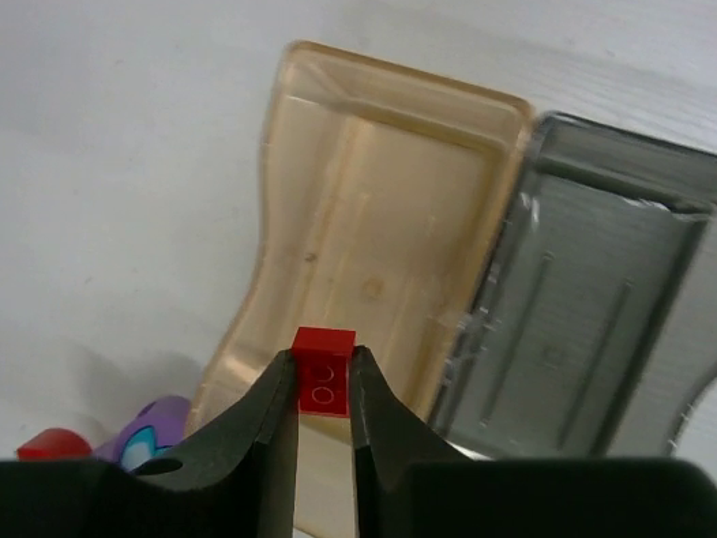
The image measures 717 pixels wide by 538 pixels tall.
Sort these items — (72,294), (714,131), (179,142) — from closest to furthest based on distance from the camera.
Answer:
(714,131), (179,142), (72,294)

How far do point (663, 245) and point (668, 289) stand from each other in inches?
0.67

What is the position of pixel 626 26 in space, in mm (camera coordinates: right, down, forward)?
(100, -91, 206)

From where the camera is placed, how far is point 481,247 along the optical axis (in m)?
0.168

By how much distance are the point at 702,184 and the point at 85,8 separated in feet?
0.915

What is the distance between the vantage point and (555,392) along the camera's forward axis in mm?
223

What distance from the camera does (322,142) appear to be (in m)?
0.238

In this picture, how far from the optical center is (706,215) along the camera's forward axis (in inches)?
8.04

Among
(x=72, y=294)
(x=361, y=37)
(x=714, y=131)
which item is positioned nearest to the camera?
(x=714, y=131)

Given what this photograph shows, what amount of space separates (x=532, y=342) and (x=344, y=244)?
0.295ft

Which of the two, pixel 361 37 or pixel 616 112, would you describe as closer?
pixel 616 112

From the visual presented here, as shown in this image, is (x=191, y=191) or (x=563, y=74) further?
(x=191, y=191)

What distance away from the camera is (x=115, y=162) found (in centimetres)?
26.4

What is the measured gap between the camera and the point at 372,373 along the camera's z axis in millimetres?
121

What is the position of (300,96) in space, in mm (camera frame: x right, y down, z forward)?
(-25, -76, 238)

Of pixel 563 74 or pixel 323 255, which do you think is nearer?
pixel 563 74

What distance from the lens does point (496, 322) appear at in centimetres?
22.6

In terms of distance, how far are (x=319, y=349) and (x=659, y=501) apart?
0.109 metres

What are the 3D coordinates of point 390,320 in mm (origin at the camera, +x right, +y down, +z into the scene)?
(14, 23, 237)

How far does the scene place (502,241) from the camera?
22.2cm

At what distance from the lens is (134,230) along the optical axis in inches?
10.44

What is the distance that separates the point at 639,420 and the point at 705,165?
0.108 metres

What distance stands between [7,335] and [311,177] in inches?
7.76
